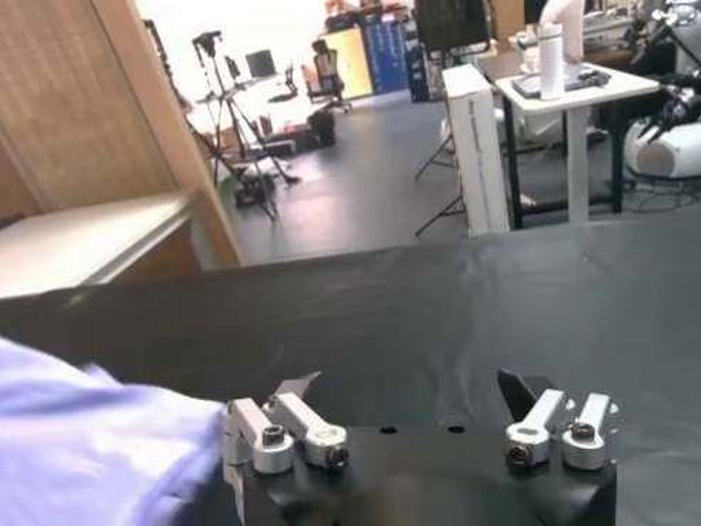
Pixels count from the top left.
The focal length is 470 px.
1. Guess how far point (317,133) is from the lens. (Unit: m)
Approximately 5.307 meters.
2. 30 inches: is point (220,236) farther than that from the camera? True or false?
true
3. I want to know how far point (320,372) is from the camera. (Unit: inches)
Roughly 19.3 inches from the viewpoint.
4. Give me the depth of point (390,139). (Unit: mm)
Around 4782 millimeters.
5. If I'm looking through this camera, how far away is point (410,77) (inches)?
Point (410,77) sits about 231.1 inches away.
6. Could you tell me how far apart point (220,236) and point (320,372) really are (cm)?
roughly 97.7 centimeters
